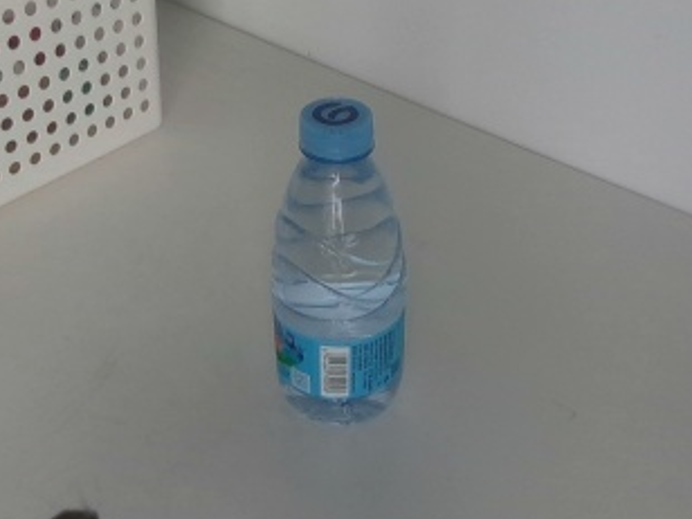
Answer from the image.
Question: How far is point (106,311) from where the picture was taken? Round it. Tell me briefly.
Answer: It's roughly 58 cm from the lens.

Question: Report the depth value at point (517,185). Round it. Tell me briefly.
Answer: 70 cm from the camera.

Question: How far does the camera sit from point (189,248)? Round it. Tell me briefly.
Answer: The camera is 63 cm from point (189,248).

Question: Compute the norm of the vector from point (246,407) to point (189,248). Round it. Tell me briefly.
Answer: Looks like 14 cm.

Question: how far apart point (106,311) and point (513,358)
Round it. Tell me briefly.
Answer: Around 23 cm.

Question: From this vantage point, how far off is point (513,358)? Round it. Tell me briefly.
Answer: It's 56 cm away.

